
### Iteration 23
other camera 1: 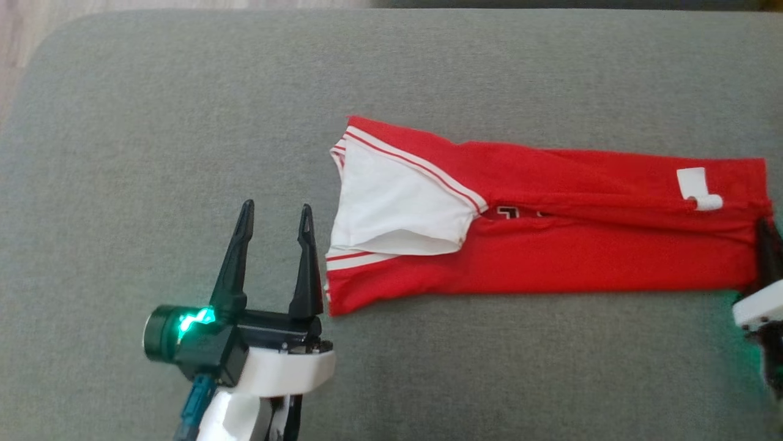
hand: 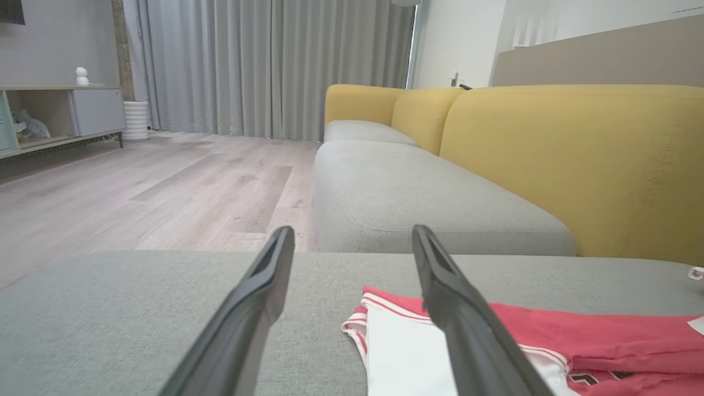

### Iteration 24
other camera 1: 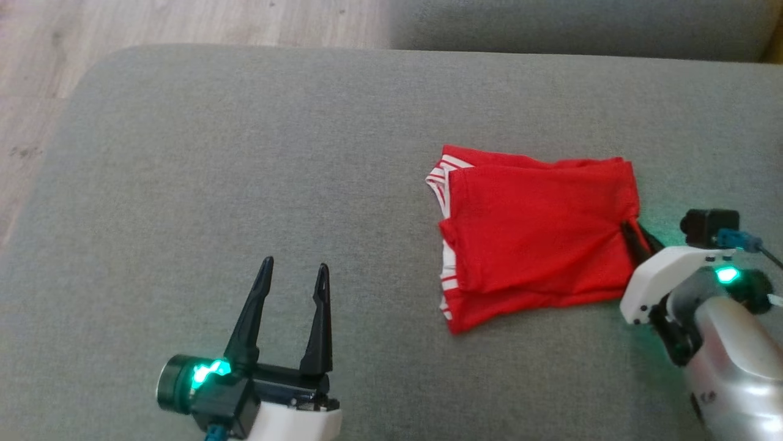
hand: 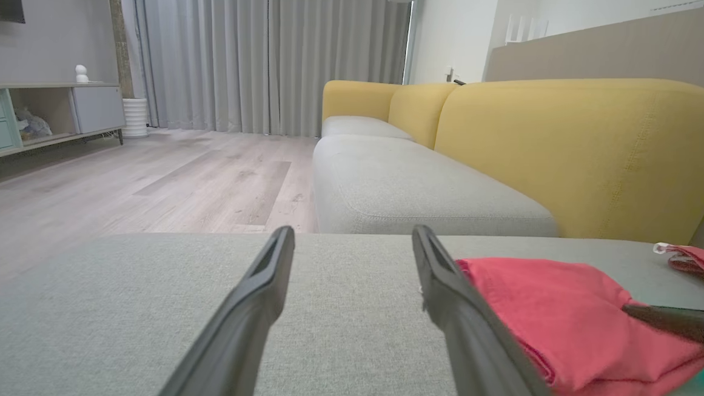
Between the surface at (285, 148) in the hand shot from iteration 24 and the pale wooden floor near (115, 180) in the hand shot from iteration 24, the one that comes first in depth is the pale wooden floor near (115, 180) in the hand shot from iteration 24.
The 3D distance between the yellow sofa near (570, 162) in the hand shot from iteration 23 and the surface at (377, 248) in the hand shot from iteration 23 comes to 57.9 cm.
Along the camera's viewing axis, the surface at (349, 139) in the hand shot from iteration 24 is 135.9 cm out.
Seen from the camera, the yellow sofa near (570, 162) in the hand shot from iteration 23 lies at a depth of 75.7 cm.
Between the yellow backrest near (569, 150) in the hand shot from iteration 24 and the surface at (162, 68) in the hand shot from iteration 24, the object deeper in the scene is the surface at (162, 68) in the hand shot from iteration 24.
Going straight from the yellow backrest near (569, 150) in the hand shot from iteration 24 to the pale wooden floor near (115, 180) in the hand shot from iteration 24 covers 209.9 cm.
